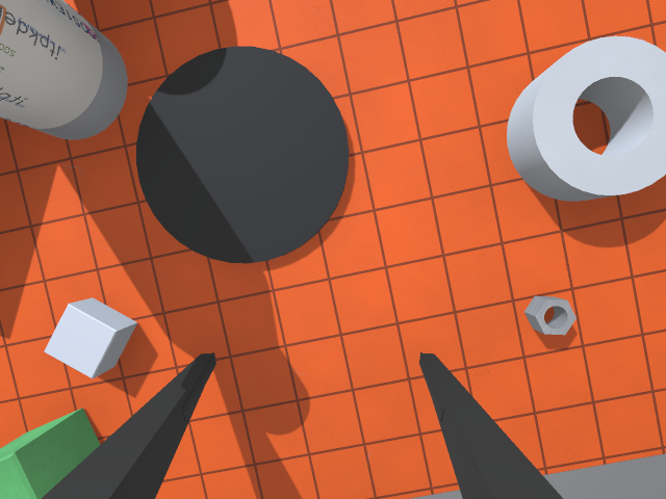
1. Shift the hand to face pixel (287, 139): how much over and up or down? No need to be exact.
1 cm left; 10 cm up.
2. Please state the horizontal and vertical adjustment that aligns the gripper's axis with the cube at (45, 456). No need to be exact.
12 cm left; 3 cm down.
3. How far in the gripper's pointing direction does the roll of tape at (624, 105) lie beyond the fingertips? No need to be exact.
Around 3 cm.
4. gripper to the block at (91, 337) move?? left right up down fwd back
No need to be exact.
10 cm left; 1 cm up; 0 cm back.
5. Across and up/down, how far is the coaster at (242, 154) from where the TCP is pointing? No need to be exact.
4 cm left; 9 cm up.
